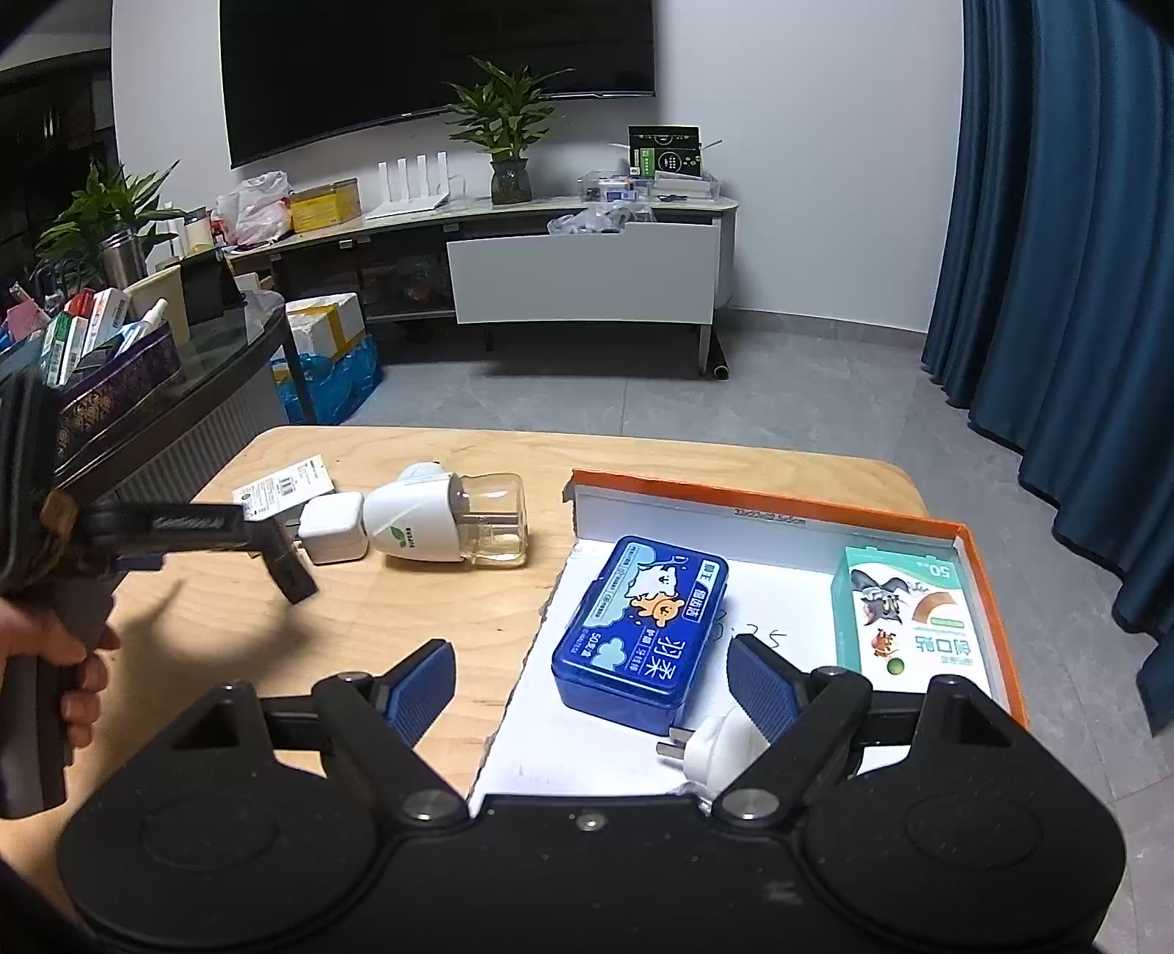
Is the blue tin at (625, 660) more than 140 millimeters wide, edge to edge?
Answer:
nope
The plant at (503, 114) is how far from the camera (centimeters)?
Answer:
~106.4 centimeters
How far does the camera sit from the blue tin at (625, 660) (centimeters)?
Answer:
~21.5 centimeters
